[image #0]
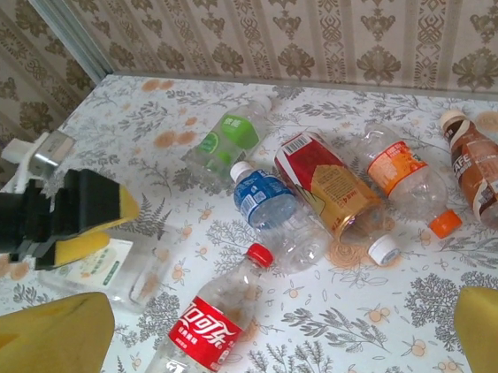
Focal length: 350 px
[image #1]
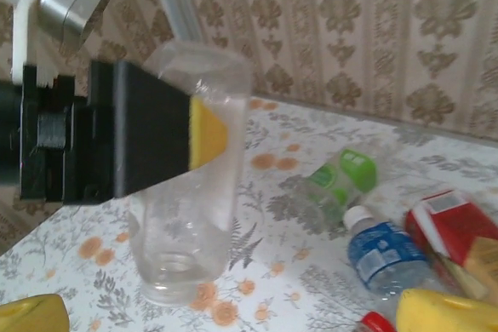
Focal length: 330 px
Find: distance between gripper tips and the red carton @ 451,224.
299 mm
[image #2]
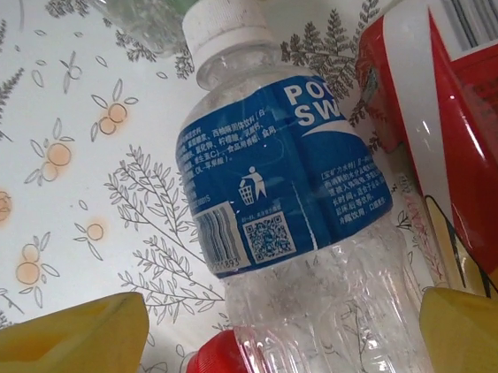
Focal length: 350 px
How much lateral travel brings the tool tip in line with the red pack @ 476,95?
47 mm to the right
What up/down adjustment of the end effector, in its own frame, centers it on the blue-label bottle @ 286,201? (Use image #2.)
27 mm up
